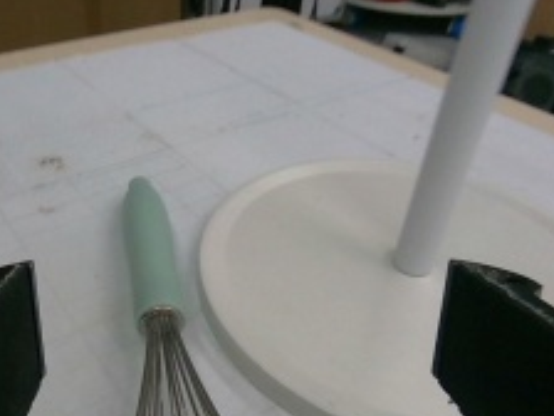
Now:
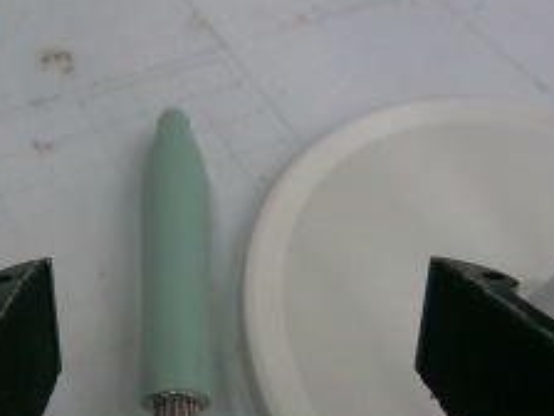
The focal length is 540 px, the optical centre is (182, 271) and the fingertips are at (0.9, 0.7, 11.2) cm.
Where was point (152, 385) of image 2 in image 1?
[142, 308]
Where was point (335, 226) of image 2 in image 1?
[259, 233]
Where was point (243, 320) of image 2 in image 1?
[203, 292]
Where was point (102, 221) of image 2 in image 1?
[94, 248]
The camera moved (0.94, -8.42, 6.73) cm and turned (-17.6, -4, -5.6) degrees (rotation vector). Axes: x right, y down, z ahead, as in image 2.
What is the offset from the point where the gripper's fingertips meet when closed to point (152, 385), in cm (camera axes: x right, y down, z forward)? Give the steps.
Same point in image 1: (142, 308)
Lens distortion: small
Corrected for the turn = (142, 308) rotated by (17.6, 4, 5.6) degrees = (184, 138)
Shift in y = 138 − 385 = -247 px
Pixels from centre = 138 − 271 = -133 px
Depth = (focal length × move down − pixels from centre × move ahead) / shift = (540 × (-8.42) − (-133) × 6.73) / (-247) = (-4546.8 − (-895.09)) / (-247) = -3651.71 / (-247) = 14.8 cm
Right of the camera = (x − centre x) × depth / focal length = (152 − 182) × 14.8 / 540 = -0.8 cm
Down from the camera = (y − centre y) × depth / focal length = (385 − 271) × 14.8 / 540 = 3.1 cm
From the fingertips = (right, down, depth) − fingertips = (-0.8, 3.1, 14.8) − (0.9, 0.7, 11.2) = (-1.7, 2.4, 3.6) cm
Between the fingers? no
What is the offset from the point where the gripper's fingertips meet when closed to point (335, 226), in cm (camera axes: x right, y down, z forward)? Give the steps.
Same point in image 1: (259, 233)
Lens distortion: small
Corrected for the turn = (259, 233) rotated by (17.6, 4, 5.6) degrees = (317, 66)
Shift in y = 66 − 226 = -160 px
Pixels from centre = 66 − 271 = -205 px
Depth = (focal length × move down − pixels from centre × move ahead) / shift = (540 × (-8.42) − (-205) × 6.73) / (-160) = (-4546.8 − (-1379.65)) / (-160) = -3167.15 / (-160) = 19.8 cm
Right of the camera = (x − centre x) × depth / focal length = (335 − 182) × 19.8 / 540 = 5.6 cm
Down from the camera = (y − centre y) × depth / focal length = (226 − 271) × 19.8 / 540 = -1.6 cm
From the fingertips = (right, down, depth) − fingertips = (5.6, -1.6, 19.8) − (0.9, 0.7, 11.2) = (4.7, -2.3, 8.6) cm
Between the fingers? no
